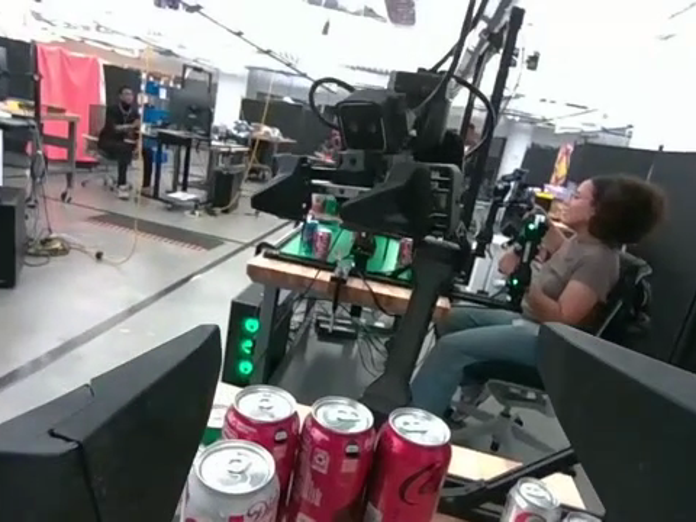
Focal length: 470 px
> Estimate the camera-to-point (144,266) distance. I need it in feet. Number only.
12.6
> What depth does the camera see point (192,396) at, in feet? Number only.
0.3
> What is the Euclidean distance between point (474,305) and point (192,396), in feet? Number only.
6.1
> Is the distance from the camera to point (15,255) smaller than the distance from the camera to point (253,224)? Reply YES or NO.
YES.
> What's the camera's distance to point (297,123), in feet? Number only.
18.9
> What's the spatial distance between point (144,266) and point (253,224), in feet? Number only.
6.8
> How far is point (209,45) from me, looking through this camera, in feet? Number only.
17.3
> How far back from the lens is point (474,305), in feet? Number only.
6.1
